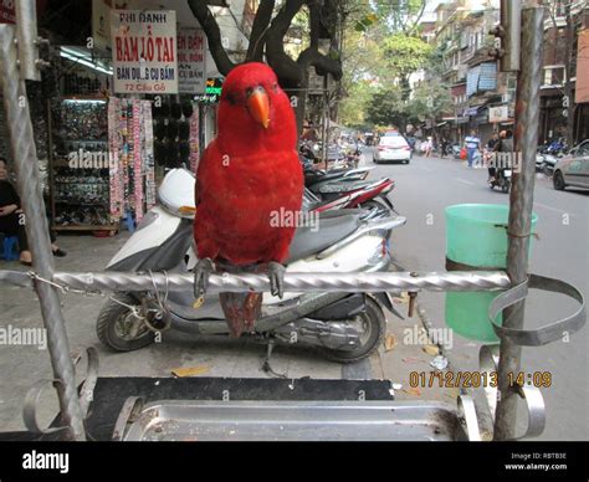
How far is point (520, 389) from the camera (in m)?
1.385
